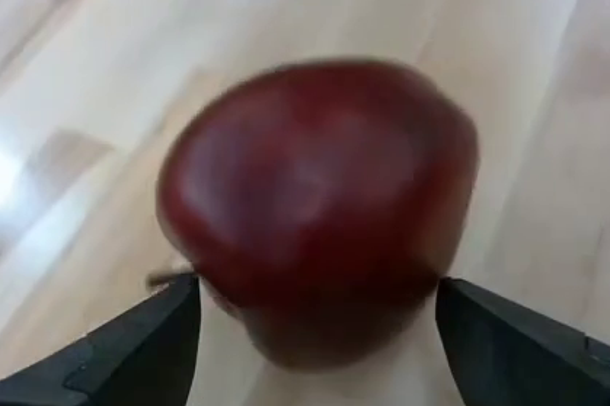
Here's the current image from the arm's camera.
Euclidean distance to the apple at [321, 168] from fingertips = 3.4 centimeters
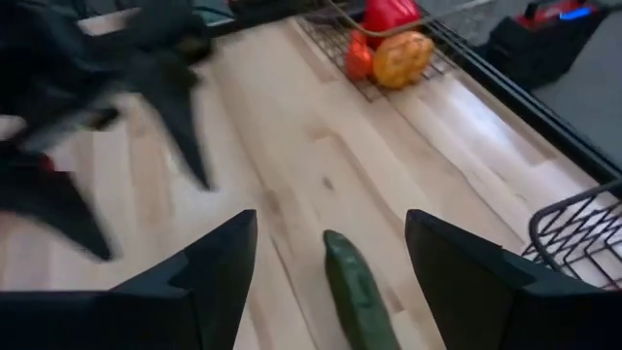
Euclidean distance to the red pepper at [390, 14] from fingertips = 44.3 centimeters
